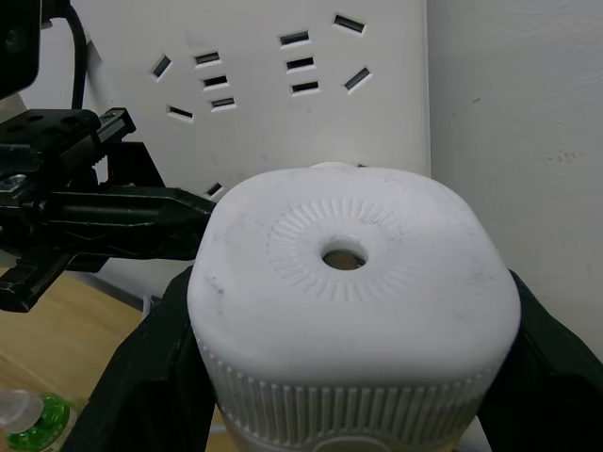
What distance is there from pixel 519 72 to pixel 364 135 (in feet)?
0.26

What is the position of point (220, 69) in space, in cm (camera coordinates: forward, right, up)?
(9.9, -2.2, 4.3)

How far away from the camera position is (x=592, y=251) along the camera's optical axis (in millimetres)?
173

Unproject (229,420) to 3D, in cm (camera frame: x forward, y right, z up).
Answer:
(6.7, -1.3, -3.6)

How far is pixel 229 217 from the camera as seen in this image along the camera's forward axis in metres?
0.07

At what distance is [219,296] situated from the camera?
0.200ft

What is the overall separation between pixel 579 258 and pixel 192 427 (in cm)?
19.4

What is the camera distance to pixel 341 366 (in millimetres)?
55

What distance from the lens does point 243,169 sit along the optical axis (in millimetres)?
119

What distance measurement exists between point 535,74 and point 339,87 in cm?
8.9

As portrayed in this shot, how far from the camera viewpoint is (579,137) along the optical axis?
145mm

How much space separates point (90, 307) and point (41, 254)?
369 millimetres

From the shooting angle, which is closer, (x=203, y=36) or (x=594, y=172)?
(x=203, y=36)

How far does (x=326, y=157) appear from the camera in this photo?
0.368 ft

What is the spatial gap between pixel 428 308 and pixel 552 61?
125 millimetres

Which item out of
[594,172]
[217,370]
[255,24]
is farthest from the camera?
[594,172]

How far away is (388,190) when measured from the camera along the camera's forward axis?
0.264 ft

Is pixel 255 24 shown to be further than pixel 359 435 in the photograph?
Yes

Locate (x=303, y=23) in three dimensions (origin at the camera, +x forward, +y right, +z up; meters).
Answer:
(0.090, 0.001, 0.050)

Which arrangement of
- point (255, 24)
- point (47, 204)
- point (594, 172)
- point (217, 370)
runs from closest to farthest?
point (217, 370), point (255, 24), point (47, 204), point (594, 172)

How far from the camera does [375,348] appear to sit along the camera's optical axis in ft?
0.18

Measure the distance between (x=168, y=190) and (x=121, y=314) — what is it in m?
0.37

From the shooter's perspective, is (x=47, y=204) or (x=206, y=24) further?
(x=47, y=204)
